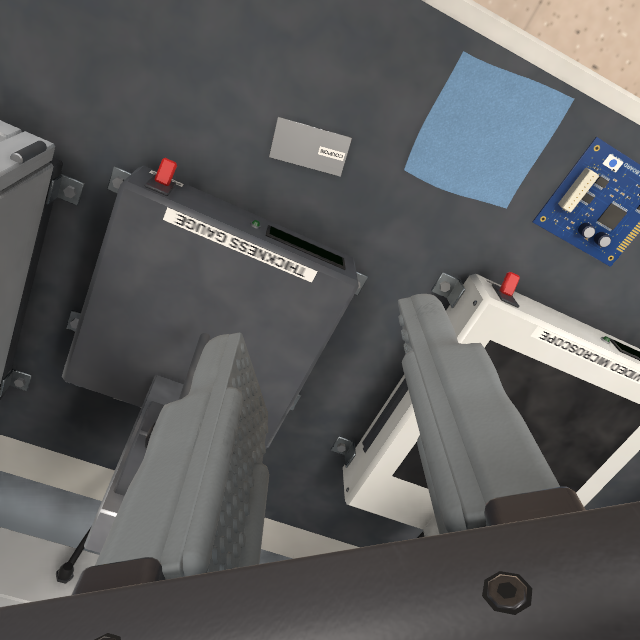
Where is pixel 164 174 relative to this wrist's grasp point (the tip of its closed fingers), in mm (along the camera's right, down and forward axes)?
(-147, -146, 368)

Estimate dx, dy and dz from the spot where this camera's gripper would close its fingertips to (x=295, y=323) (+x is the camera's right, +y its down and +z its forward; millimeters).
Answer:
(-27, -7, 415)

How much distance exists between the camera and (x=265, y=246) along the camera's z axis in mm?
529

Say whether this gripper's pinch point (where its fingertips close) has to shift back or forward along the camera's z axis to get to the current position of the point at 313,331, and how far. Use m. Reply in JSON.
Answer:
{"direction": "forward", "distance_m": 0.420}

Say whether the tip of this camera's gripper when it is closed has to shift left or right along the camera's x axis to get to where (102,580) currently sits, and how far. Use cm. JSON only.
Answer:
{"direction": "left", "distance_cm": 3.4}

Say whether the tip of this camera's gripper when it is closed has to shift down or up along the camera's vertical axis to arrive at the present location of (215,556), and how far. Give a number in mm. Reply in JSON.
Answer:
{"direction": "down", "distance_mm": 29}

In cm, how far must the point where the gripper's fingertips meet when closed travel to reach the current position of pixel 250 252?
39.0

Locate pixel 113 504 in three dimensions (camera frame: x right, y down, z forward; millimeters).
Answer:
(-163, 146, 444)

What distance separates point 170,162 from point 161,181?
0.019 metres

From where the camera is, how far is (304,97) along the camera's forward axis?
0.534 meters

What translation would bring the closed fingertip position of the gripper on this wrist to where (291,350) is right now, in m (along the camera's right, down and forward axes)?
(-0.032, 0.021, 0.431)

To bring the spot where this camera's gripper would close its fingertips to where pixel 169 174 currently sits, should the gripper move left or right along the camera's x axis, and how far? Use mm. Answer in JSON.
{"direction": "left", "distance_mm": 143}

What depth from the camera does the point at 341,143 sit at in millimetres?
553

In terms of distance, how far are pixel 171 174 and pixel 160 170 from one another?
0.010 m

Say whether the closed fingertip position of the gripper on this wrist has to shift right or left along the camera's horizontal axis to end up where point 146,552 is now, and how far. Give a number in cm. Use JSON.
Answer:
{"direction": "left", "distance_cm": 2.9}

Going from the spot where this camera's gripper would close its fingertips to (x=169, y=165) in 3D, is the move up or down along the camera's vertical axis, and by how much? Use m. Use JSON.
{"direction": "up", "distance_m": 0.154}

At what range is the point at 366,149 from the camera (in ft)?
1.833

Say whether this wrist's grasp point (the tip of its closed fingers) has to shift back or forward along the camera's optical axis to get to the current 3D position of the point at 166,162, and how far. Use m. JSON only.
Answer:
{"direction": "forward", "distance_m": 0.367}

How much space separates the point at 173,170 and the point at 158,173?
0.014m

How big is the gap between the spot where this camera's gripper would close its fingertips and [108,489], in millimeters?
370
